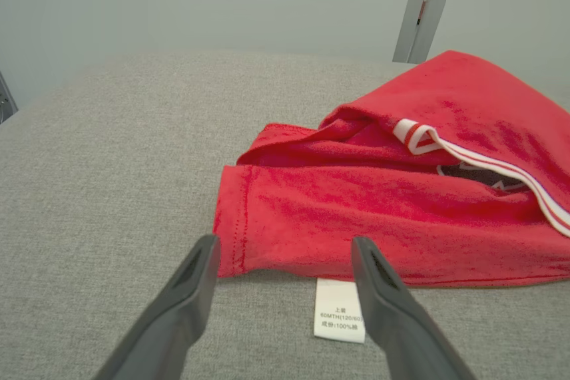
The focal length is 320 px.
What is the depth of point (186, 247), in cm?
19.1
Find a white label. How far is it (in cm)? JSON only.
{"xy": [339, 309], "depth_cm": 17.0}
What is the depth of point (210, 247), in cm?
9.6
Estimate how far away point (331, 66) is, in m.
0.40
